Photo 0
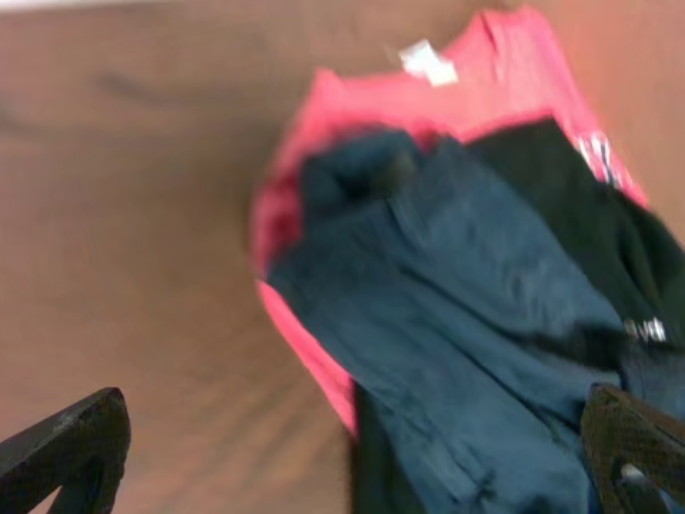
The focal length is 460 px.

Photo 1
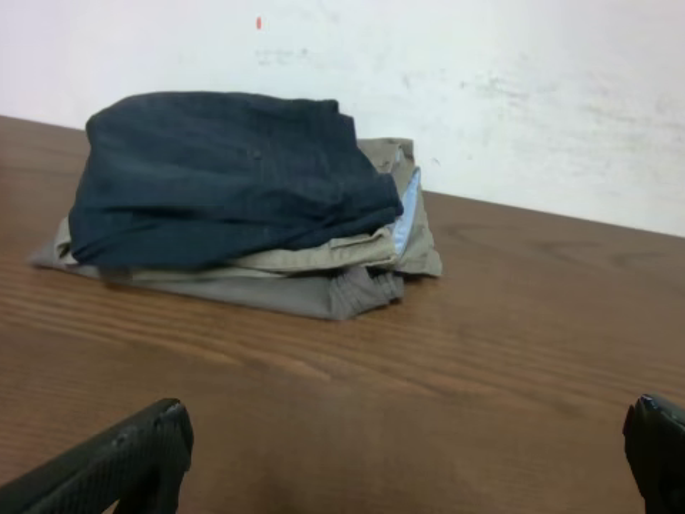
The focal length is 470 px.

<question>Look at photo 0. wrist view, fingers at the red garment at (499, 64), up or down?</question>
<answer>up</answer>
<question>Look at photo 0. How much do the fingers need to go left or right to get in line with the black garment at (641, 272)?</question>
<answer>231 mm right</answer>
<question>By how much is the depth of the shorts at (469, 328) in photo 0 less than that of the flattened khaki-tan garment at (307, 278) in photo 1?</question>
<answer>83 mm</answer>
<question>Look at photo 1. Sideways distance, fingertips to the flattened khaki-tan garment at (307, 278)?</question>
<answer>82 mm left</answer>
